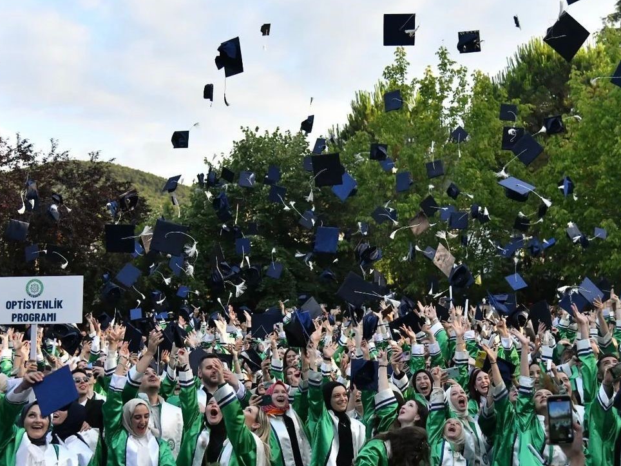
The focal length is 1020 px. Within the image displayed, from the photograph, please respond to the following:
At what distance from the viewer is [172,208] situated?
39.6m

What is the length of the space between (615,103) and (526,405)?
21.3 m

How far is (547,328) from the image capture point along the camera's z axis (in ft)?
42.9

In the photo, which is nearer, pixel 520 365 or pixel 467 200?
pixel 520 365

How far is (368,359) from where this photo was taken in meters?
7.82

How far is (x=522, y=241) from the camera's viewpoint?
869 inches

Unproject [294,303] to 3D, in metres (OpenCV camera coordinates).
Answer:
(-0.51, 2.22, 31.88)

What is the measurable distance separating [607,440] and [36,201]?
78.6ft

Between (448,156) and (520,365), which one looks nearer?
(520,365)

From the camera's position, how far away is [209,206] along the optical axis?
34.8 m

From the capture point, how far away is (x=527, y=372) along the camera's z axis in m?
6.71

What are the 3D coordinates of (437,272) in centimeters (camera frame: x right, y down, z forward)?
(366, 115, 2925)

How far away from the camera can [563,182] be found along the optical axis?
21.1m

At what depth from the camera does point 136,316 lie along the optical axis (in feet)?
57.8

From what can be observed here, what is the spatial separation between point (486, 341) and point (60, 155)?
24709mm

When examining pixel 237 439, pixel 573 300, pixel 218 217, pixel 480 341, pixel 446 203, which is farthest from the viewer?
pixel 218 217

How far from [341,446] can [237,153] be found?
31.2m

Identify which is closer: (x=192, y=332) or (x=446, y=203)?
(x=192, y=332)

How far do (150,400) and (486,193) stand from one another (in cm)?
2253

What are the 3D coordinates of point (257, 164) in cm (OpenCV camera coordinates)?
(-192, -247, 3686)

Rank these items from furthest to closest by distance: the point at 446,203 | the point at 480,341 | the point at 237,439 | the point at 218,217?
the point at 218,217 > the point at 446,203 > the point at 480,341 > the point at 237,439

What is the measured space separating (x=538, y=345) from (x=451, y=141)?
1966 centimetres

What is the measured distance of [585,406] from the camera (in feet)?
24.0
